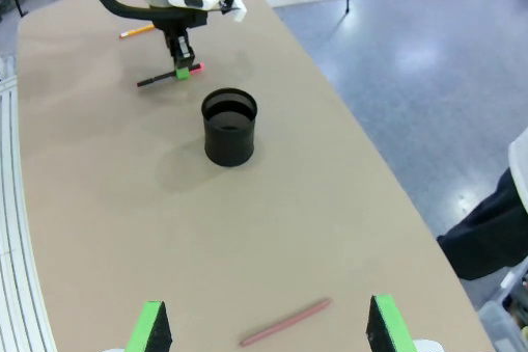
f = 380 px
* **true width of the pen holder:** 7.1 cm.
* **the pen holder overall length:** 12.3 cm.
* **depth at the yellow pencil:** 73.1 cm.
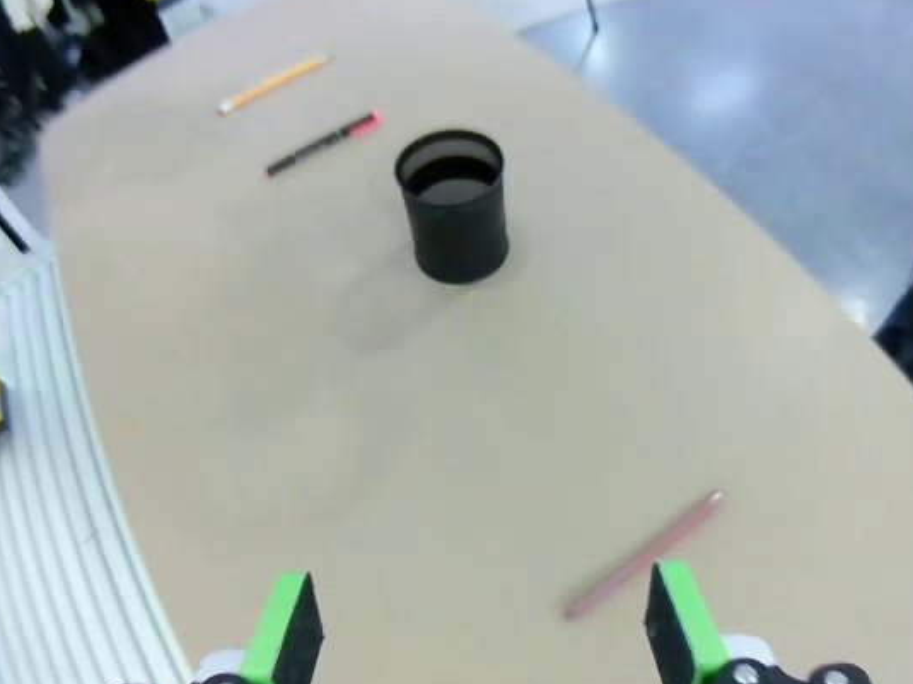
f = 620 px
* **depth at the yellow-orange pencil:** 66.3 cm.
